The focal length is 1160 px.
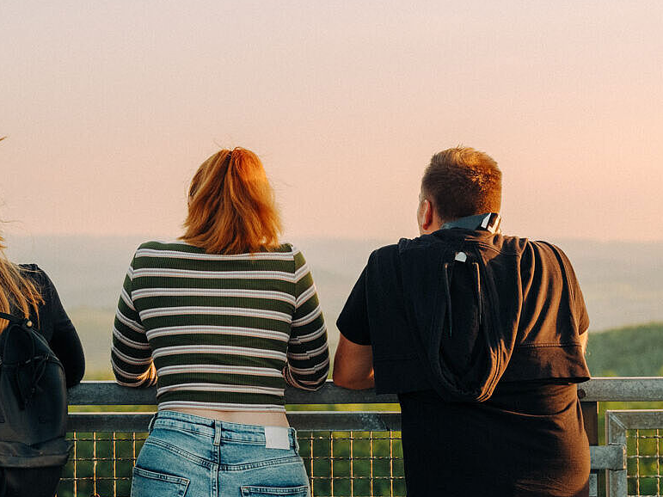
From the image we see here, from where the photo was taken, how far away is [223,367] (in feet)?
10.4

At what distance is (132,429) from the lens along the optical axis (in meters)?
3.74

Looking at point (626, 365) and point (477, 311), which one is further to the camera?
point (626, 365)

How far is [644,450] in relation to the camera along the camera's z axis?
420 centimetres

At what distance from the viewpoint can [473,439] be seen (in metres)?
3.17

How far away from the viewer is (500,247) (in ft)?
10.7

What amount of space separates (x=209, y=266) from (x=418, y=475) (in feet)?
2.69

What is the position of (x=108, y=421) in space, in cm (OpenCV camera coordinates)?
(-73, 57, 375)

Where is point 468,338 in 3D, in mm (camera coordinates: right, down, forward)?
(358, 238, 3111)

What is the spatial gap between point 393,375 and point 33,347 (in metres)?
1.00

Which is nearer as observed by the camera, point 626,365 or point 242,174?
point 242,174

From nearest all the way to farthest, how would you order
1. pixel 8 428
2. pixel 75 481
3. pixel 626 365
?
pixel 8 428 → pixel 75 481 → pixel 626 365

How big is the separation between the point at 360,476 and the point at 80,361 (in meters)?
1.02

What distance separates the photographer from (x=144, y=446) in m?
3.17

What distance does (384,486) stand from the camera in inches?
152

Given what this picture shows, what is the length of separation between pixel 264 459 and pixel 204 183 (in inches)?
31.3

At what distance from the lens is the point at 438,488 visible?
125 inches

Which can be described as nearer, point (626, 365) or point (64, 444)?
point (64, 444)

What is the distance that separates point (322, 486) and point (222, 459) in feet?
2.52

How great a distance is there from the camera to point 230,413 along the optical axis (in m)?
3.17

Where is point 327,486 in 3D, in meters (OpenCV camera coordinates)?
(-0.01, 0.78, 3.79)

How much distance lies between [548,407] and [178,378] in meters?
1.02

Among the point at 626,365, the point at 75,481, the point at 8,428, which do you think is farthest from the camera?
the point at 626,365
